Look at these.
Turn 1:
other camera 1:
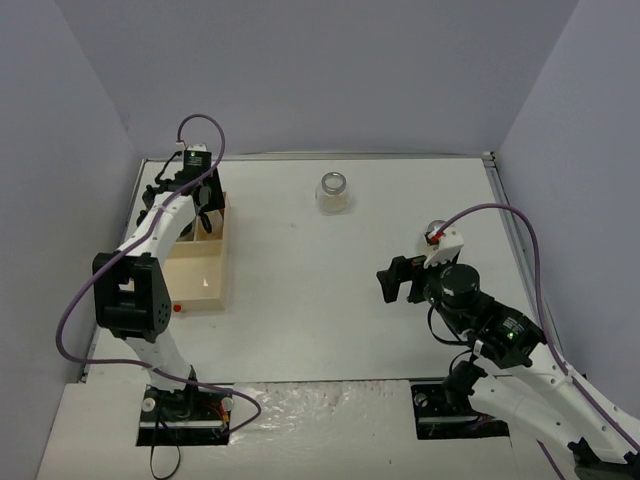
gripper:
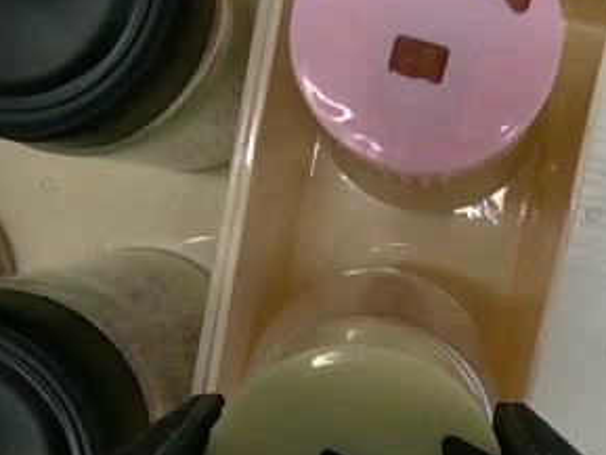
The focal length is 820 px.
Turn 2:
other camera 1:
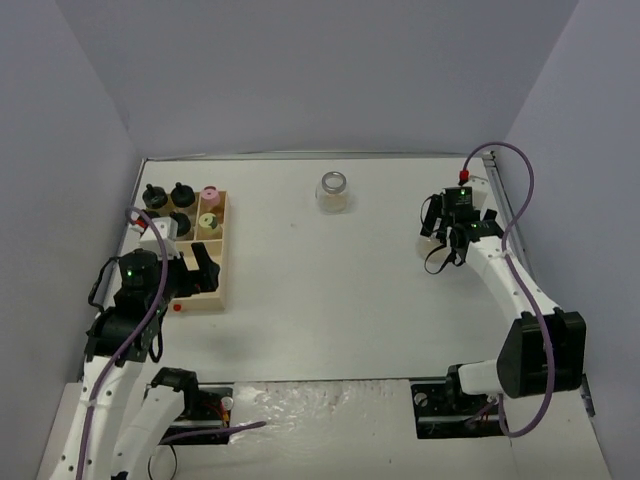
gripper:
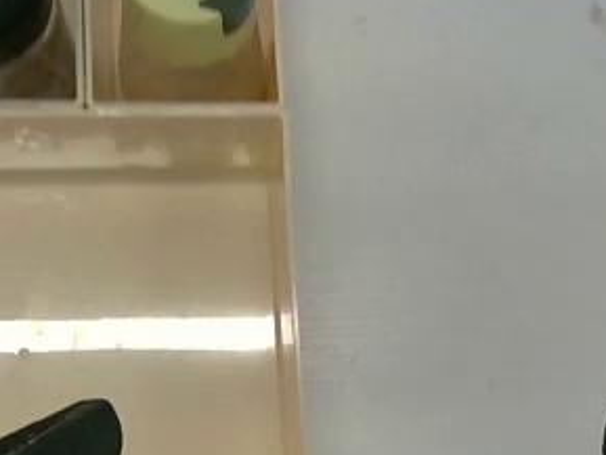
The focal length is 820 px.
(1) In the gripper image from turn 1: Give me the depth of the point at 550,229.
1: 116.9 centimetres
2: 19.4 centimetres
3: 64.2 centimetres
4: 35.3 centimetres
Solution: 2
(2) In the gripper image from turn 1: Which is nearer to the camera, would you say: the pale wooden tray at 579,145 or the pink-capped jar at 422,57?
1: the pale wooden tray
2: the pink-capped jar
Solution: 2
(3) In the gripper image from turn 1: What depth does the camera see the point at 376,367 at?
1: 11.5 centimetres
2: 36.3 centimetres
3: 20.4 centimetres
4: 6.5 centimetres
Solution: 1
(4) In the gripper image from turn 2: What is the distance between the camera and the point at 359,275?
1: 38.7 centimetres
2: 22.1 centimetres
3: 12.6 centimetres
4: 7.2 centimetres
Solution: 1
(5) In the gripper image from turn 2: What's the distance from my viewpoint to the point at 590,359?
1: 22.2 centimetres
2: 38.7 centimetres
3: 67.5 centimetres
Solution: 2
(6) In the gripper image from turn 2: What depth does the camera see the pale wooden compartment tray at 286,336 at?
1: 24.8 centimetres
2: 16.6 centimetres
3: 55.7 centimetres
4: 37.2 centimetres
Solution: 4
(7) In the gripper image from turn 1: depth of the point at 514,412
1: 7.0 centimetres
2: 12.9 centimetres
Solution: 2
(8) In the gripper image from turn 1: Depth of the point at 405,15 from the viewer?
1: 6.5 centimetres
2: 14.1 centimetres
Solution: 2
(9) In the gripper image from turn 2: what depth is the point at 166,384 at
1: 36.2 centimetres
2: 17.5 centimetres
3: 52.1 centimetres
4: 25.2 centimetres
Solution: 1
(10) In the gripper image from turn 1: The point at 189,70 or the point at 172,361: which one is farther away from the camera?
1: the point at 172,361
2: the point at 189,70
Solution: 1
